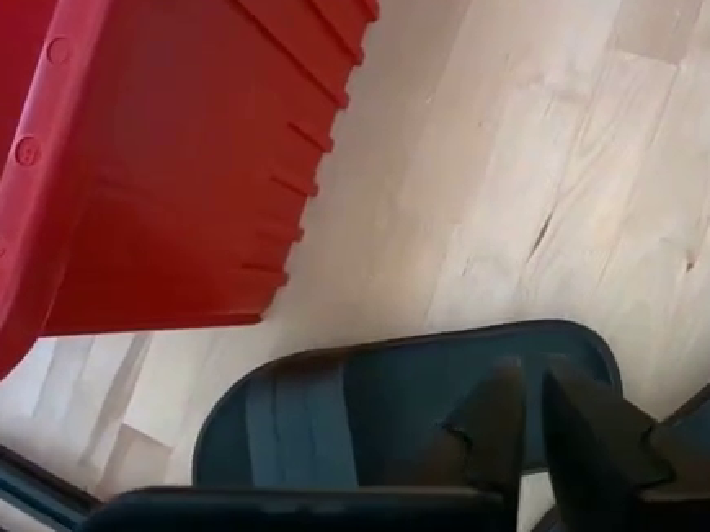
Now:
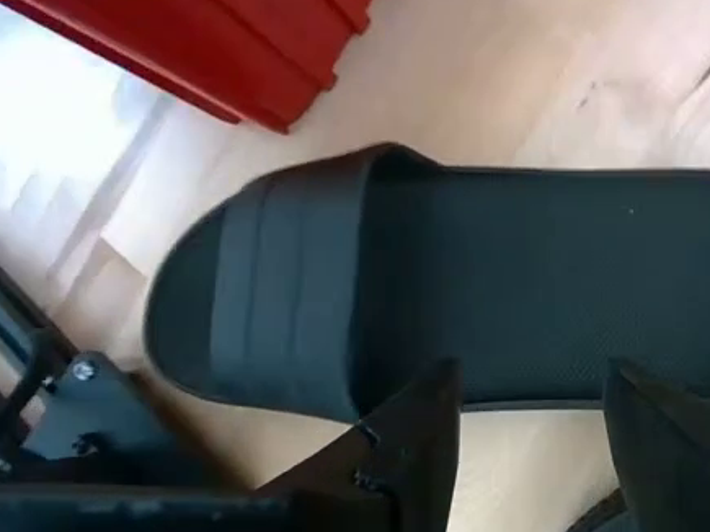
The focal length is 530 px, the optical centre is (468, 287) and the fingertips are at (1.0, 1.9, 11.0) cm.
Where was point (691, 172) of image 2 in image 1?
[535, 322]
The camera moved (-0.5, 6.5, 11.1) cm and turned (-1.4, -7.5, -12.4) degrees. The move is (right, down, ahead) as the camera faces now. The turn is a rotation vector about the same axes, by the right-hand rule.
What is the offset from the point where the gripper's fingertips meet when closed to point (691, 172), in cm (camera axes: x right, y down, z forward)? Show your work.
Match in image 1: (535, 322)
Lens distortion: small
Without the rotation = (535, 322) rotated by (1.4, 7.5, 12.4) degrees = (598, 331)
Parallax in y = 331 - 172 = 159 px
Pixels from centre = 331 - 287 = 44 px
Depth = (focal length × move down - pixels from centre × move ahead) / parallax = (530 × 6.5 - 44 × 11.1) / 159 = (3445 - 488.4) / 159 = 2956.6 / 159 = 18.6 cm
Right of the camera = (x - centre x) × depth / focal length = (691 - 468) × 18.6 / 530 = 7.8 cm
Down from the camera = (y - centre y) × depth / focal length = (172 - 287) × 18.6 / 530 = -4.0 cm
From the fingertips = (right, down, depth) - fingertips = (7.8, -4.0, 18.6) - (1.0, 1.9, 11.0) = (6.8, -5.9, 7.6) cm
Is that point where the fingertips would close? no
